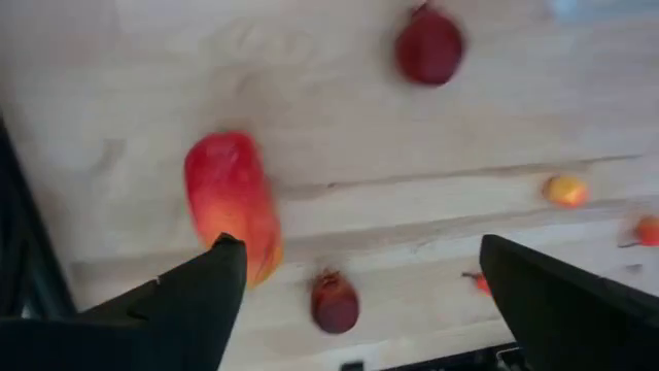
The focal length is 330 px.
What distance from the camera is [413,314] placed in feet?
1.169

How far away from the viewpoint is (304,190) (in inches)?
10.90

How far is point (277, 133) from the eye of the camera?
25.5 cm

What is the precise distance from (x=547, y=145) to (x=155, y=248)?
0.357 m

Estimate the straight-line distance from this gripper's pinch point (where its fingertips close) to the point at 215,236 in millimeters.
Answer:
146

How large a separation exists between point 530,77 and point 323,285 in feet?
0.824

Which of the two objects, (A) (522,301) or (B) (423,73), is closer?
(A) (522,301)

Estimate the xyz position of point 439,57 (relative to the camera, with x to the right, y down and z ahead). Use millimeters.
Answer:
(69, -85, 214)

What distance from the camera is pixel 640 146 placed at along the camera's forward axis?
331mm

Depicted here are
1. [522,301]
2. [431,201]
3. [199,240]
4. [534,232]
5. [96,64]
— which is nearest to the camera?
[522,301]

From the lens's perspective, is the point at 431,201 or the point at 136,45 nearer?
the point at 136,45

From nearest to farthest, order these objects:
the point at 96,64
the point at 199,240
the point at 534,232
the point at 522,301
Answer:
the point at 522,301 < the point at 96,64 < the point at 199,240 < the point at 534,232

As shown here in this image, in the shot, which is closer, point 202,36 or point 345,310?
point 202,36

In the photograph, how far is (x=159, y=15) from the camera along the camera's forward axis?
21.1 centimetres

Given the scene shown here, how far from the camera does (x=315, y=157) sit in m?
0.268

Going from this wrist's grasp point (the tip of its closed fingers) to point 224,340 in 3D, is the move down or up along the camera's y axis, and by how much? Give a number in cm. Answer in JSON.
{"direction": "down", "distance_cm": 2.2}

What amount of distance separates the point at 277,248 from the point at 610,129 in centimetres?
32.9

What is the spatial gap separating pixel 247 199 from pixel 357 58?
130 mm

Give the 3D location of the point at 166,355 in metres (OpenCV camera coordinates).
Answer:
(-0.033, 0.033, 0.065)

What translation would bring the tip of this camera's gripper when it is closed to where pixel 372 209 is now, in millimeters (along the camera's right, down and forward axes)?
(25, 0, 187)

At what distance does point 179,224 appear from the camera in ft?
0.874

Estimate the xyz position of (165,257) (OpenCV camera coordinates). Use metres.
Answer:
(-0.138, 0.057, 0.274)

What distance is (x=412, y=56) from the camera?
21.8 centimetres

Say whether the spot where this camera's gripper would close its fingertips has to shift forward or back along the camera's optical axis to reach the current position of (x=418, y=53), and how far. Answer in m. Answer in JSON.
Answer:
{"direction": "forward", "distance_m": 0.105}

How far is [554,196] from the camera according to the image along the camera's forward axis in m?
0.319

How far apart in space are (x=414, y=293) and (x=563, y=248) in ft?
0.578

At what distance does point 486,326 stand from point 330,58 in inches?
13.58
